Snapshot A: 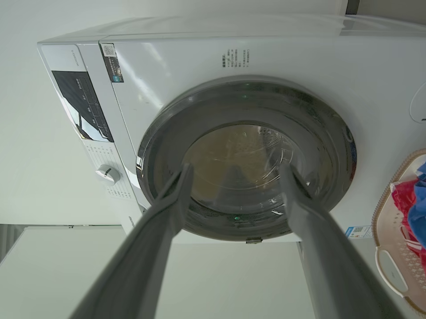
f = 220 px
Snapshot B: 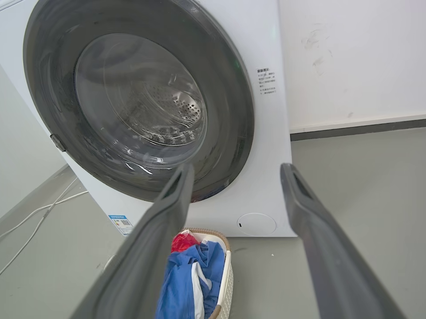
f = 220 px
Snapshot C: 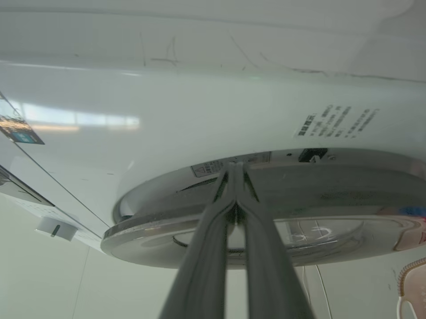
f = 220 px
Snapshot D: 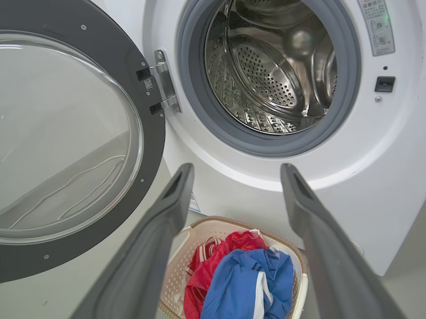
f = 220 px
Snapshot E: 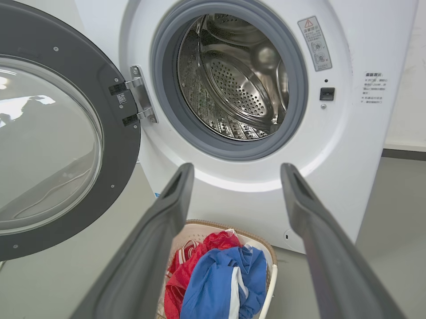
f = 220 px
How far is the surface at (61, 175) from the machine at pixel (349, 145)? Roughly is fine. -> 22 inches.
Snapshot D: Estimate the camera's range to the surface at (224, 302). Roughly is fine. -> 17 inches.
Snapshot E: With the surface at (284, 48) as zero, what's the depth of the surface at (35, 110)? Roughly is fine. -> 2 inches.
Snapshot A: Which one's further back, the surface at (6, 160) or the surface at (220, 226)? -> The surface at (6, 160).
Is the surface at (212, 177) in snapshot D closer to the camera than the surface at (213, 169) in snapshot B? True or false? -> False.
